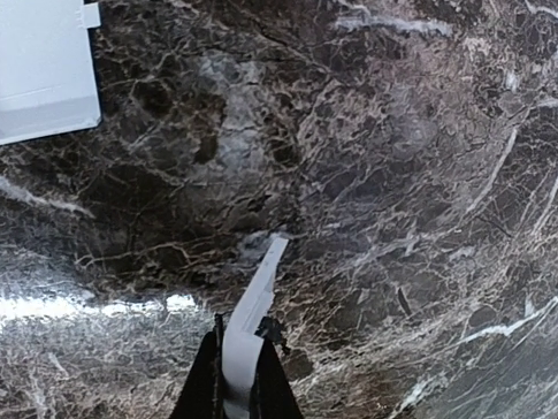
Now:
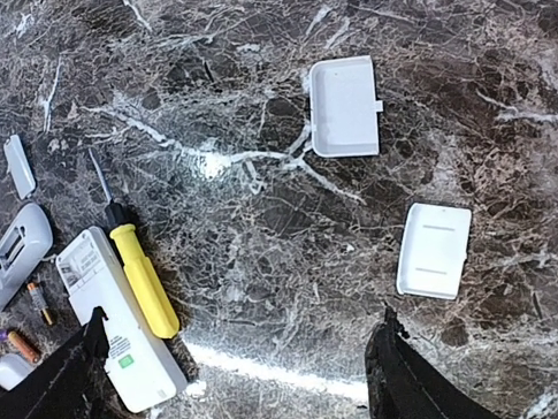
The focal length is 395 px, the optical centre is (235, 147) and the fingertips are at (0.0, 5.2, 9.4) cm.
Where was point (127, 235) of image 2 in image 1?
out of view
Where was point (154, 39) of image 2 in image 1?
out of view
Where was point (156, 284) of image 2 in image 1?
out of view
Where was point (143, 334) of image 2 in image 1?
out of view
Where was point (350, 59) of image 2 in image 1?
out of view
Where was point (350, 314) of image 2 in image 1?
[124, 383]
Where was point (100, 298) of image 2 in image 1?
out of view
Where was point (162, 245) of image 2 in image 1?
out of view
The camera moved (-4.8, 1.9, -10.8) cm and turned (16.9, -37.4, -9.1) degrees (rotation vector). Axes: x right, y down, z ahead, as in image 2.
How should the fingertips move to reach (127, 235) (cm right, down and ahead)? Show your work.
In image 1: out of view, so can't triangulate
Depth by eye ≈ 25.6 cm
Right of the camera ≈ -7.3 cm
Down from the camera ≈ 5.9 cm
From the fingertips = (right, down, depth) - fingertips = (-7.3, 5.9, 25.6) - (0.0, 5.2, 9.4) = (-7.3, 0.7, 16.2) cm
Is that point where the fingertips would close? no
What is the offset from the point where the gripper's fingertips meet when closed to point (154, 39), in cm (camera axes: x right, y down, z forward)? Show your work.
In image 1: out of view, so can't triangulate
Depth by eye ≈ 28.5 cm
Right of the camera ≈ -6.1 cm
Down from the camera ≈ -8.1 cm
From the fingertips = (right, down, depth) - fingertips = (-6.1, -8.1, 28.5) - (0.0, 5.2, 9.4) = (-6.1, -13.3, 19.1) cm
Is that point where the fingertips would close? no
